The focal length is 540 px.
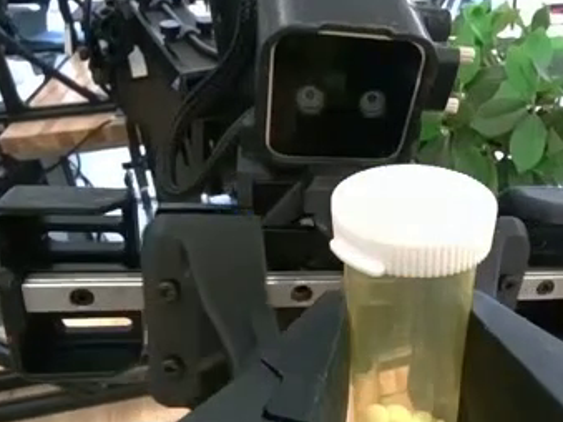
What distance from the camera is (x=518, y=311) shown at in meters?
0.184

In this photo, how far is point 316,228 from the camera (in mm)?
167

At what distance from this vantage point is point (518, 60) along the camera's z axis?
1.257 ft

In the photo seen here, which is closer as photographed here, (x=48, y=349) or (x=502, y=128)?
(x=48, y=349)

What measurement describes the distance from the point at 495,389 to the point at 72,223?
0.123 metres

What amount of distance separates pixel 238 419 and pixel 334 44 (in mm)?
110

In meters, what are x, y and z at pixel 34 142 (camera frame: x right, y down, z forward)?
(-0.656, -0.184, 1.576)

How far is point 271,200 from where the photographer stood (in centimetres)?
17.0

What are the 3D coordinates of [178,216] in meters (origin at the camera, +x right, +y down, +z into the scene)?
(-0.025, 0.002, 0.140)

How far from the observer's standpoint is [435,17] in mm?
165

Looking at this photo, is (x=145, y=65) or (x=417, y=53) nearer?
(x=417, y=53)

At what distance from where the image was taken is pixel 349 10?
0.148 m

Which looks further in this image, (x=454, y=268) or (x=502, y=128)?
(x=502, y=128)

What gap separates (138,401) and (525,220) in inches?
24.15

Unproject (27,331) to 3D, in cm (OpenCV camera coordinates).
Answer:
(-7.0, 3.4, 16.2)

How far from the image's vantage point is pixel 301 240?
6.51 inches

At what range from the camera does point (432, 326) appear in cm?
8.3

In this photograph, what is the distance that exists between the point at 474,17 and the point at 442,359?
431 mm

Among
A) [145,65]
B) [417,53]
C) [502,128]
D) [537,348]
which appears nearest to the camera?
[537,348]

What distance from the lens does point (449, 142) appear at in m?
0.400

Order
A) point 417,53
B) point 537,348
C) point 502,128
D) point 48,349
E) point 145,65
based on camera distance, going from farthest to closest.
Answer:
point 145,65, point 502,128, point 48,349, point 417,53, point 537,348

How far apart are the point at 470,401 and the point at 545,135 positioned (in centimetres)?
34.2

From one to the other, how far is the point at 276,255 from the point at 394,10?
7.9 centimetres
